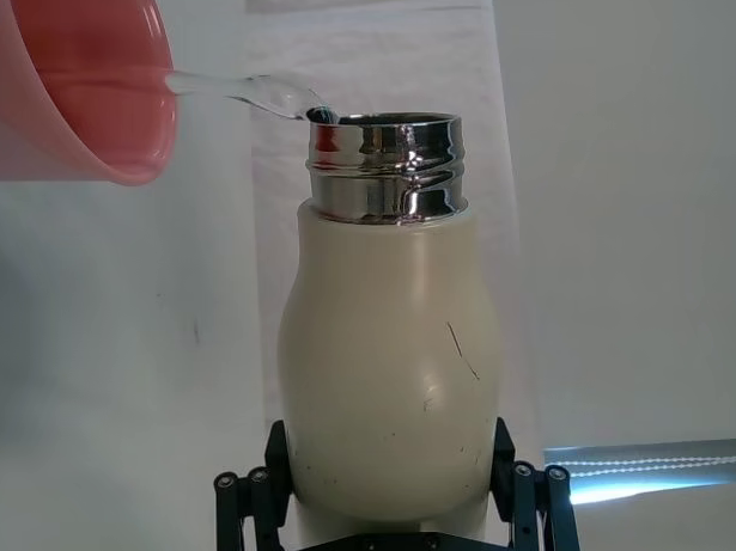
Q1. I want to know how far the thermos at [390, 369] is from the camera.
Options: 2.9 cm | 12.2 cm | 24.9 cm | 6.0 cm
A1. 12.2 cm

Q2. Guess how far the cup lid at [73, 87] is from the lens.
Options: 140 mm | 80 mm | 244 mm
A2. 140 mm

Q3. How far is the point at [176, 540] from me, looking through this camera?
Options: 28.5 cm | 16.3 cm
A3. 28.5 cm

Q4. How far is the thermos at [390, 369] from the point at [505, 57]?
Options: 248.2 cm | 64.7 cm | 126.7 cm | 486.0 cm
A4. 64.7 cm

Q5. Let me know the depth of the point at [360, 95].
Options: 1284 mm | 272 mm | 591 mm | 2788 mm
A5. 591 mm

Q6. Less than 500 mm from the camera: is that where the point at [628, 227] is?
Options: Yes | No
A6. No

